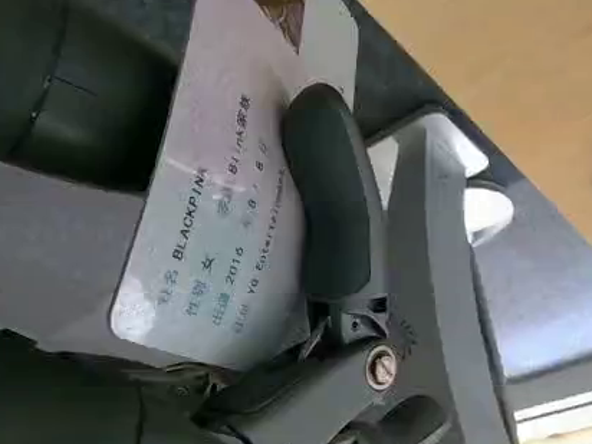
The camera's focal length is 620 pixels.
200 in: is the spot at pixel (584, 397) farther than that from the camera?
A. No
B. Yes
A. No
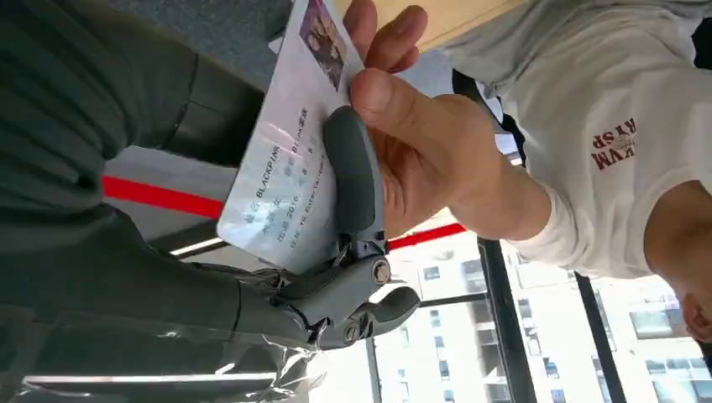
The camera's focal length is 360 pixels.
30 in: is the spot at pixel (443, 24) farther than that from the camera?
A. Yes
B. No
B. No
